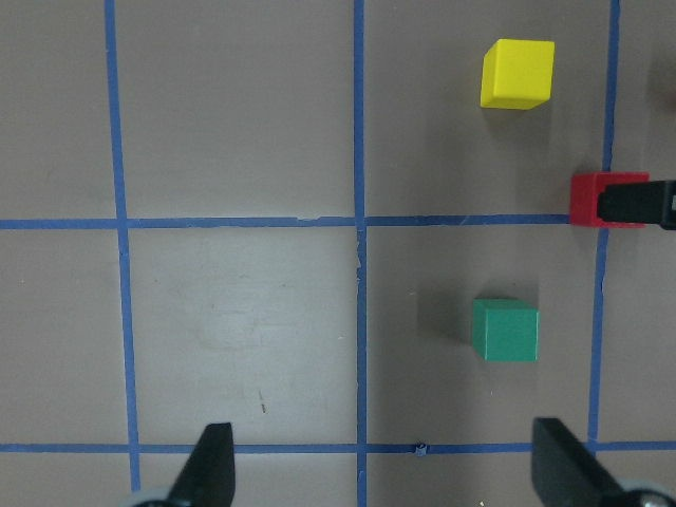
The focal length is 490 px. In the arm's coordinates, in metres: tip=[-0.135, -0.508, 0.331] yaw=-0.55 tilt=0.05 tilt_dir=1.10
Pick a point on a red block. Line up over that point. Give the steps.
Red block: pixel (587, 185)
Going straight down, the gripper lands at: (357, 291)
Gap right in the picture ≈ 0.210 m
Gap up in the picture ≈ 0.099 m
Picture right, in the arm's axes = (cos(yaw), sin(yaw)) = (cos(-0.55), sin(-0.55)) = (0.853, -0.523)
Picture up, in the arm's axes = (-sin(yaw), cos(yaw)) = (0.523, 0.853)
Move = gap right × picture right + gap up × picture up = 0.210 × (0.853, -0.523) + 0.099 × (0.523, 0.853) = (0.231, -0.025) m
Target = tip + move = (-0.135, -0.508) + (0.231, -0.025) = (0.096, -0.533) m
Length of the move = √(0.231² + (-0.025)²) = 0.232 m
Lined up already (within 0.02 m)? 0.232 ≥ 0.02, so no
